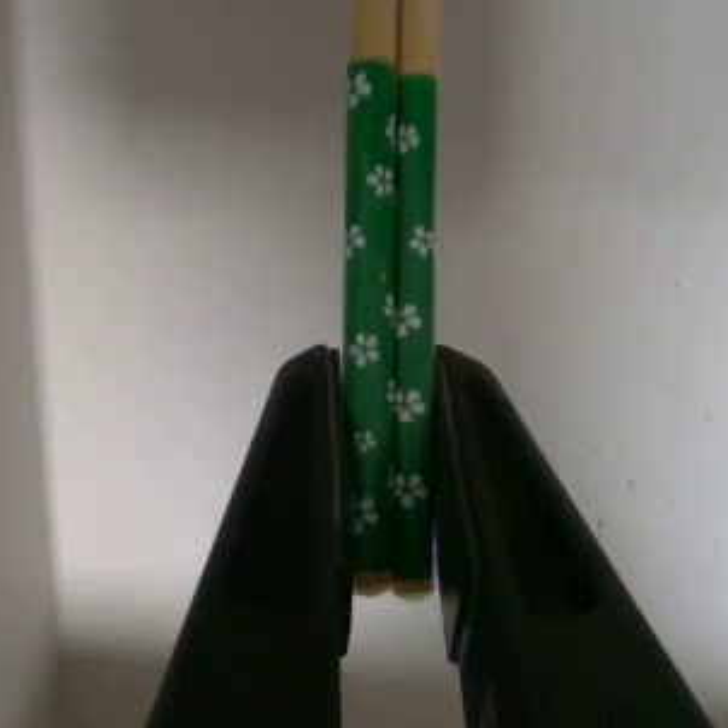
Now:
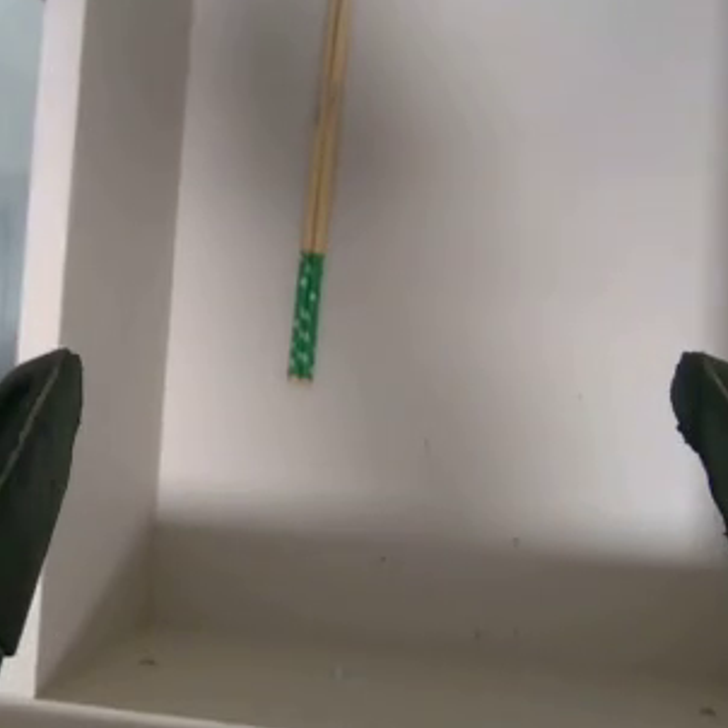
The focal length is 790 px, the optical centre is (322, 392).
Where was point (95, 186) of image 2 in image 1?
out of view
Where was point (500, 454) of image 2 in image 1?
out of view
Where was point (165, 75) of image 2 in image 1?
out of view
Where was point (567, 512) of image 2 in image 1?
out of view
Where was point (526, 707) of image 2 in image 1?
out of view
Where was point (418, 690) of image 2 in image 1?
out of view
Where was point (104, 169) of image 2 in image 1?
out of view
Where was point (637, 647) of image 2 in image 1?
out of view
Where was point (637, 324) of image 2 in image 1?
out of view
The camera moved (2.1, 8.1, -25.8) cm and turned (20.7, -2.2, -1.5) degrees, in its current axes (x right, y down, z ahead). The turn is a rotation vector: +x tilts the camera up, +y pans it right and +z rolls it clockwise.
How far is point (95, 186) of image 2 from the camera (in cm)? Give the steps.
Match in image 1: out of view, so can't triangulate
Depth ~ 34.1 cm
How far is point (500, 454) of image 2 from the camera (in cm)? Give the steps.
Match in image 1: out of view, so can't triangulate
Depth ~ 43.2 cm
